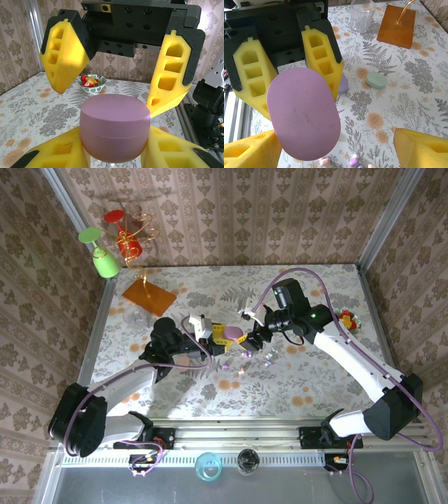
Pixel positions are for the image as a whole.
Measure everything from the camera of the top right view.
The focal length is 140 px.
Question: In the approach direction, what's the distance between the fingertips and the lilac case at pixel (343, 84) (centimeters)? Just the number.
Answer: 26.8

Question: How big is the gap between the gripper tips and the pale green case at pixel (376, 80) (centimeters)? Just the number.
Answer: 31.2

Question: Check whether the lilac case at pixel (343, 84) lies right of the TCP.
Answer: yes

